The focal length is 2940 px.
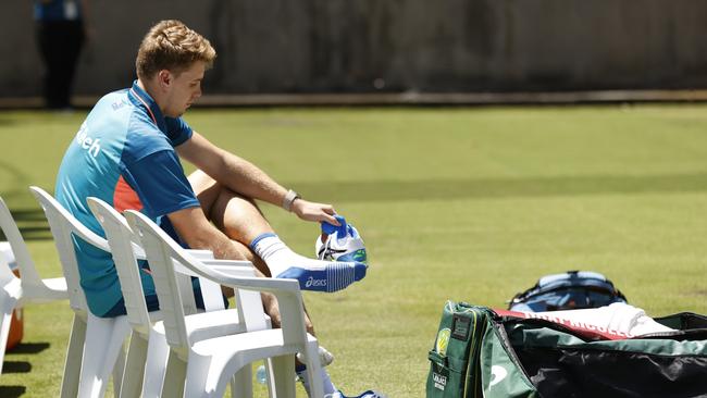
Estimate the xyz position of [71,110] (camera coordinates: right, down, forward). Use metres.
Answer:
(-4.19, -1.32, 43.75)

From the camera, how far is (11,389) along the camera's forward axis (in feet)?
41.0

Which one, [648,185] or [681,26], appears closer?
[648,185]

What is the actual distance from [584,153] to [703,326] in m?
22.2

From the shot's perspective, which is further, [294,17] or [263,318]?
[294,17]

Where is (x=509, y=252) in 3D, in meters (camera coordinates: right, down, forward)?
(1.03, 0.36, 19.48)

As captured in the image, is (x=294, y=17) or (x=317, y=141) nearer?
(x=317, y=141)

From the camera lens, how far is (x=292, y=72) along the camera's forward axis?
4872cm

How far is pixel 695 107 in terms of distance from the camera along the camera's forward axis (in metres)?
44.5

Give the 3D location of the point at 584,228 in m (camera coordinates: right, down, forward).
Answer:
(1.69, 0.22, 21.55)

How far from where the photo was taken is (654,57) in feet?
161

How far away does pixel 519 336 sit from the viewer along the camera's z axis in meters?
9.31

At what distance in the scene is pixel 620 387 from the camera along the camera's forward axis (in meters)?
9.16

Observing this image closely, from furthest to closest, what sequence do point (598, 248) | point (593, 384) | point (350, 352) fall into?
point (598, 248), point (350, 352), point (593, 384)

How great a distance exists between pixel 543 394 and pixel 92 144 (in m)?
2.12

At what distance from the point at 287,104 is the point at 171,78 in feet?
119

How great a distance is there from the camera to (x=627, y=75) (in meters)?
48.9

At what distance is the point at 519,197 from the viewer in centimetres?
2550

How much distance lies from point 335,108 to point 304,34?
92.7 inches

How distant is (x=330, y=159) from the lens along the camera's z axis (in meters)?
32.2

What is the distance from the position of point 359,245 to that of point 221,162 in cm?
124

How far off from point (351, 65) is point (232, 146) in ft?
48.5

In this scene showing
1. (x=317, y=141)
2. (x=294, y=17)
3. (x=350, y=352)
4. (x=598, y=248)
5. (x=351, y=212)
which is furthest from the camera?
(x=294, y=17)
